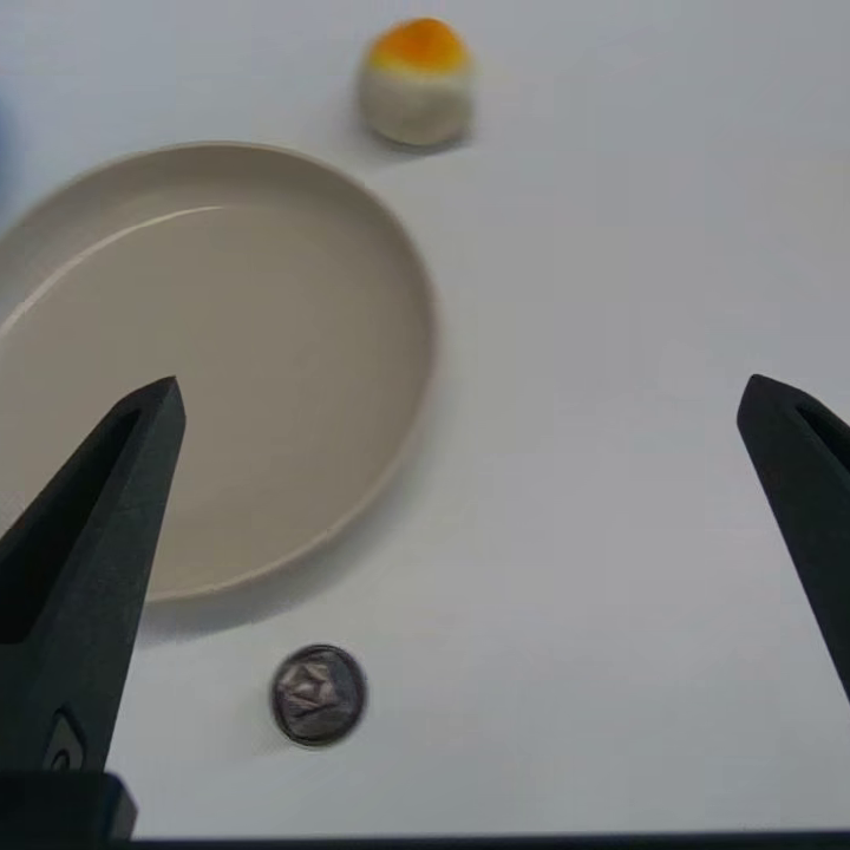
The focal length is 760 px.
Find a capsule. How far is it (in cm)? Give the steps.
Position in the image: (316, 695)
Endpoints: (318, 645), (318, 747)
Span in pixels = 747 - 645 = 102 px
True span: about 3.5 cm
Distance = focal length * true span / span in pixels = 760 * 3.5 / 102 = 26.1 cm
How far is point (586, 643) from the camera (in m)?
0.279
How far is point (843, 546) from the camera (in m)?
0.094
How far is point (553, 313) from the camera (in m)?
0.341
